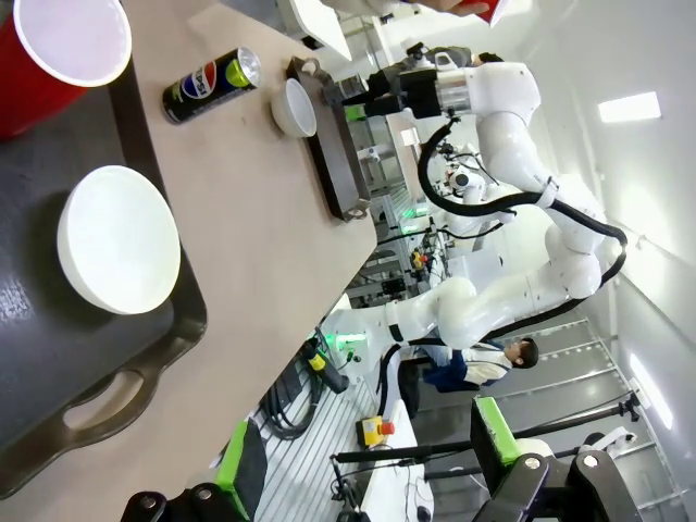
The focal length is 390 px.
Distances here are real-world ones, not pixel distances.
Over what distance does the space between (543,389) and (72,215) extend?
4.92 meters

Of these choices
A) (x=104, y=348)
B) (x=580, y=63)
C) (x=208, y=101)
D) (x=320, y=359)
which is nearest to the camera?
(x=104, y=348)

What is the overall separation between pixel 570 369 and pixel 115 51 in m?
5.11

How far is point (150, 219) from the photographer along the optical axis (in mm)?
316

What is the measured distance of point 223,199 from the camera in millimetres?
509

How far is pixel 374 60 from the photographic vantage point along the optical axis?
3661mm

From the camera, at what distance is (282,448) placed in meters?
0.77

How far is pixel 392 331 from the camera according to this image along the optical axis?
1100 millimetres

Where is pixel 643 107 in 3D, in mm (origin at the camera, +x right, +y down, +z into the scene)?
(2398, -1281, 2257)

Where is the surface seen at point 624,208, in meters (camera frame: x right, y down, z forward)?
(2.779, -0.597, 3.109)

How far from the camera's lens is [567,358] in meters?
4.25

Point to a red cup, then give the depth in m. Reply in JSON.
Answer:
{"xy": [65, 42], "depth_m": 0.198}

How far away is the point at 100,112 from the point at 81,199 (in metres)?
0.13

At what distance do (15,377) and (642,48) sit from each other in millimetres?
3614

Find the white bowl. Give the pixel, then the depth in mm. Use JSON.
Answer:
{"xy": [116, 239], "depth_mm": 290}

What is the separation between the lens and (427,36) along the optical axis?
138.35 inches

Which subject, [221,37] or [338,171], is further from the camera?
[338,171]

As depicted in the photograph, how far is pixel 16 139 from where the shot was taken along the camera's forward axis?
22.2 cm

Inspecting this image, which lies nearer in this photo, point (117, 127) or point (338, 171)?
point (117, 127)
